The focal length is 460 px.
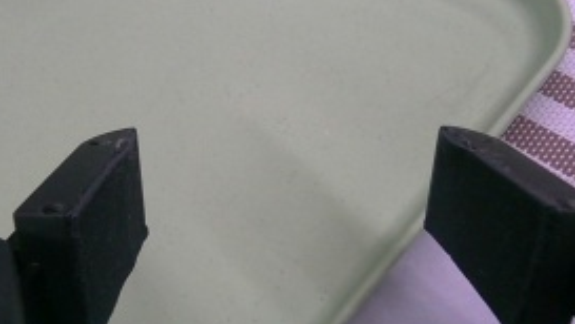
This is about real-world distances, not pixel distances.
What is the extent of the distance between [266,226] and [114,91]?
3.39 inches

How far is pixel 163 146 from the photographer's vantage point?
165mm

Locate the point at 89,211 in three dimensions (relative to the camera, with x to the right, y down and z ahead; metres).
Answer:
(-0.032, 0.008, 0.072)

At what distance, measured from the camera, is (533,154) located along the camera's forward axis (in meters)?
0.15

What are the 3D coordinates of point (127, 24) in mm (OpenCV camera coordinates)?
(-70, -60, 196)

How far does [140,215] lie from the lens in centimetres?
9.8

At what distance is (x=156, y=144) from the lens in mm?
165

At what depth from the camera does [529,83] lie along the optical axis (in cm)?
14.5

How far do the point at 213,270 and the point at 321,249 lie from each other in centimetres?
3.4

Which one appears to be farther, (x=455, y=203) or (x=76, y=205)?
(x=455, y=203)

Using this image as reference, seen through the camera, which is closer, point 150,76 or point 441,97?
point 441,97

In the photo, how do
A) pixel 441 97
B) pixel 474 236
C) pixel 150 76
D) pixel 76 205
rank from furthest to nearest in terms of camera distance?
pixel 150 76 → pixel 441 97 → pixel 474 236 → pixel 76 205

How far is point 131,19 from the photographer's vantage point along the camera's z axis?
0.20 meters

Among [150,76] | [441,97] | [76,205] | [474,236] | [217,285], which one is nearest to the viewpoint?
[76,205]

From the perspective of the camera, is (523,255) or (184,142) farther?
(184,142)

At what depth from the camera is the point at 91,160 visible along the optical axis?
8.4 centimetres

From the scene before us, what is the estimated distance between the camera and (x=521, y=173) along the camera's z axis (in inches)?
3.33

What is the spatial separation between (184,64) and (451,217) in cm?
12.3

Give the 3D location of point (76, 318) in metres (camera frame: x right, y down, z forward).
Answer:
(-0.034, 0.026, 0.072)

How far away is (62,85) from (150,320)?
0.11 meters

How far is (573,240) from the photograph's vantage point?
76 millimetres

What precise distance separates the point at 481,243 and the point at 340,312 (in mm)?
46
